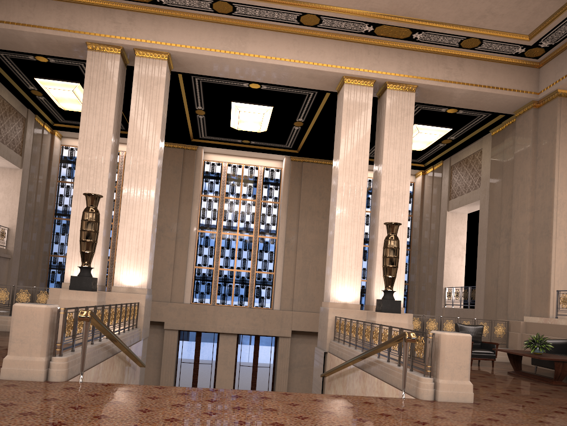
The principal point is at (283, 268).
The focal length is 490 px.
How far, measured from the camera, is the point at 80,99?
1394 centimetres

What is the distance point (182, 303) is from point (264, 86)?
321 inches

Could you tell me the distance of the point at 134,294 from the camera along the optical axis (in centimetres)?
1027

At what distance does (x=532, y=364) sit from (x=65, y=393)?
333 inches

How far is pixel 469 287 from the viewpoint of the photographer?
48.7 ft

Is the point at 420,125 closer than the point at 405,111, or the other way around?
the point at 405,111

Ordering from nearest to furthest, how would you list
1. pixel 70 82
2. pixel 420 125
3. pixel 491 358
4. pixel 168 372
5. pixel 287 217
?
1. pixel 491 358
2. pixel 70 82
3. pixel 420 125
4. pixel 168 372
5. pixel 287 217

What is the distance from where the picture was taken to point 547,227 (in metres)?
11.3

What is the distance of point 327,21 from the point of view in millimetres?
10764

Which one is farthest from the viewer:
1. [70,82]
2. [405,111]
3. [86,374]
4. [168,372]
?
[168,372]

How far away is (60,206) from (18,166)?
9.44ft

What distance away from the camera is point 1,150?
13611 millimetres

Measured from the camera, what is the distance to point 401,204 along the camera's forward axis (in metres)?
11.4

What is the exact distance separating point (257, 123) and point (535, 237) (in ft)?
27.3

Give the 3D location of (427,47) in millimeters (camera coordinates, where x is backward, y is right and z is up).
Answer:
(-11466, 3390, 5201)

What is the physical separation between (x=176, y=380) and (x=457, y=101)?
12.6 metres

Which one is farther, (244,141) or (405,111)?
(244,141)

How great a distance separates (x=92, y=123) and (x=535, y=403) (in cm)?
986

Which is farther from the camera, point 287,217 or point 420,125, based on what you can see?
point 287,217

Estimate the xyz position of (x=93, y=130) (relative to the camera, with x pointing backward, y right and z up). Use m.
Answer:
(-10.62, -4.13, 3.02)

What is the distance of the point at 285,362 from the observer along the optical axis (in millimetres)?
17312

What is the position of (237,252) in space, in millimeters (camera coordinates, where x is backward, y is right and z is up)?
(-18221, -1706, 634)

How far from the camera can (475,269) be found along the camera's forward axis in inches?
764
